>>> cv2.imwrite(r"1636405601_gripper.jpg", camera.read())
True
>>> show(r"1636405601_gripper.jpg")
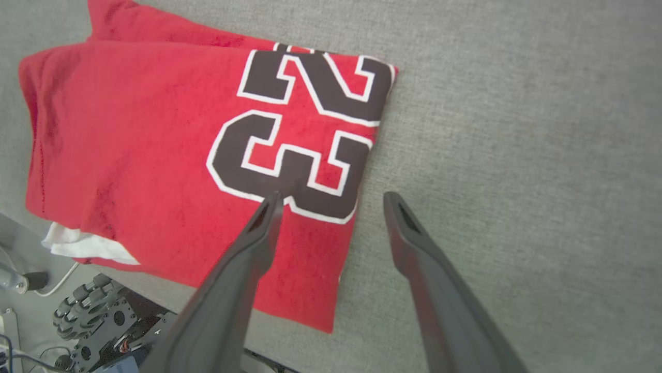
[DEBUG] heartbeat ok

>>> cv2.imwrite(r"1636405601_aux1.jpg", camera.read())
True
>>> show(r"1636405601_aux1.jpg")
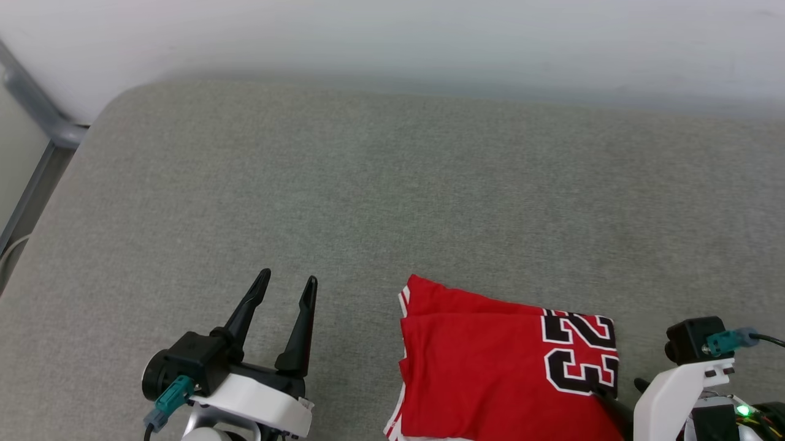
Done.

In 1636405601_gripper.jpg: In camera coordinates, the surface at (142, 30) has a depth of 16.1 cm.
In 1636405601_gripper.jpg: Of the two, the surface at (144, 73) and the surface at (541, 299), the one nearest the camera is the surface at (541, 299).
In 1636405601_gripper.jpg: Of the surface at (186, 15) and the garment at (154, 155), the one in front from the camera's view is the garment at (154, 155).
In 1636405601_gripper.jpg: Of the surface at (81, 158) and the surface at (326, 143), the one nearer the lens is the surface at (326, 143).
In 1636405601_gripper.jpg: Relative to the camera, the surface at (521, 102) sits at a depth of 12.9 cm.
